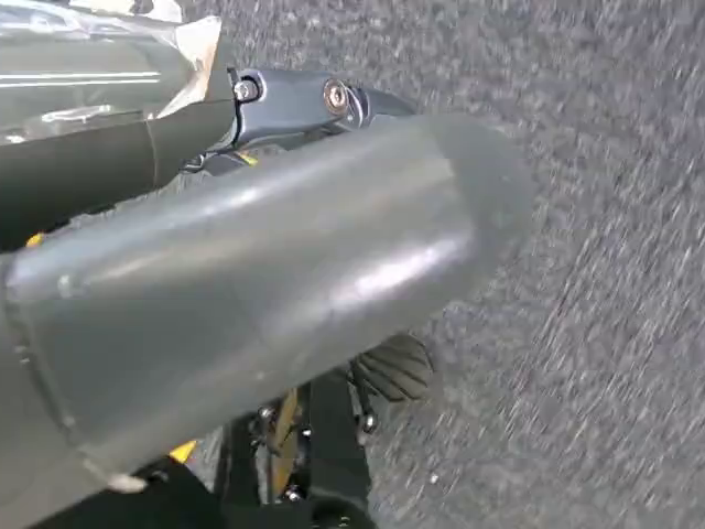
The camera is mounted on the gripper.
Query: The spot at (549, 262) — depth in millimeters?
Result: 512mm
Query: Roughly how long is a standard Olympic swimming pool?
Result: 50 metres.
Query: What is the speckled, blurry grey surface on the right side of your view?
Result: A grey carpet.
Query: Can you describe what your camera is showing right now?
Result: A smooth, dark grey rounded cylinder stretches across the middle of my view, with another greenish-grey part at the upper left that has clear, shiny material on it. Around them are dark mechanical parts with screws and a few bits of yellow. Behind everything is a speckled grey floor that looks blurred, as if the camera is moving.
